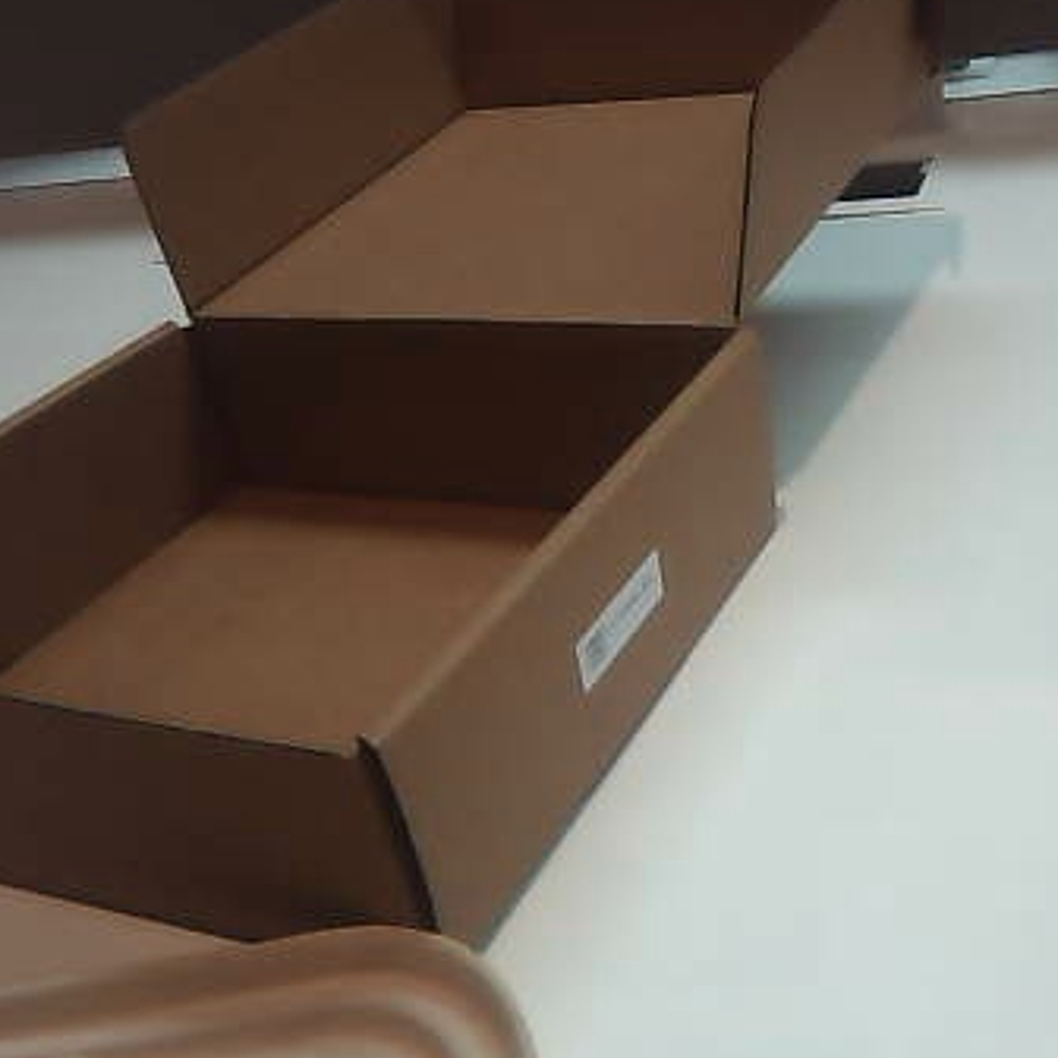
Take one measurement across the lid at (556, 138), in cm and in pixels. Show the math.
Actual size ≈ 23.4 cm
Edge pixels: (127, 138), (880, 138)
Apparent size = 880 - 127 = 753 px
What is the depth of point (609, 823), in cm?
32.6
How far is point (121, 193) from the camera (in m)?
0.86
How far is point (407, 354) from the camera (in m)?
0.44
